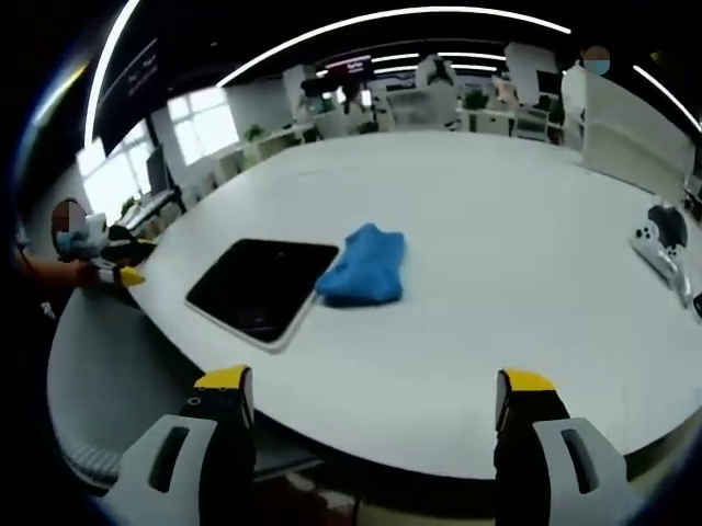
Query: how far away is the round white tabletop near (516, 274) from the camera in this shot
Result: 8.8 inches
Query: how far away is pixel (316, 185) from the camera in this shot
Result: 21.5 inches
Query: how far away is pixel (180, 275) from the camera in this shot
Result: 14.2 inches
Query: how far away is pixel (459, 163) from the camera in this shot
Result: 20.6 inches
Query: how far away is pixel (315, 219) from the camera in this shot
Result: 15.8 inches
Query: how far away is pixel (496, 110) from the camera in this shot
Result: 99.6 inches
